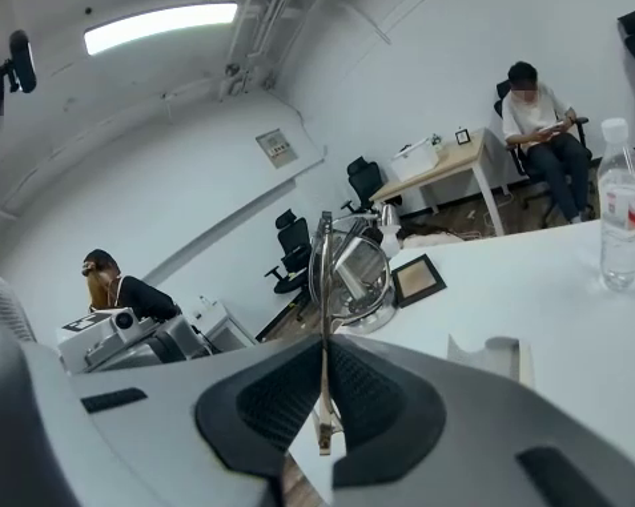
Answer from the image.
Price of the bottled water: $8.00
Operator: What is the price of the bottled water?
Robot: The bottled water costs $8.00.
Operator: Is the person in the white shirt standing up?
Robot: No, the person in the white shirt is sitting in a chair.
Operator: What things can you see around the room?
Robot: I can see two people, black office chairs, a wooden-topped table, a white table, a clear plastic bottle, a pair of glasses, a round mirror and a white projector-like device.
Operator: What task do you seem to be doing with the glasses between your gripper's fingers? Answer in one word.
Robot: Grasping
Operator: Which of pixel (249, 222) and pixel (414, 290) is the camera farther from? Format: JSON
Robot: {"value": "pixel (249, 222)"}
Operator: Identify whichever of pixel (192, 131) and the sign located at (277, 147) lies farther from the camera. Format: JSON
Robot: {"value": "sign located at (277, 147)"}
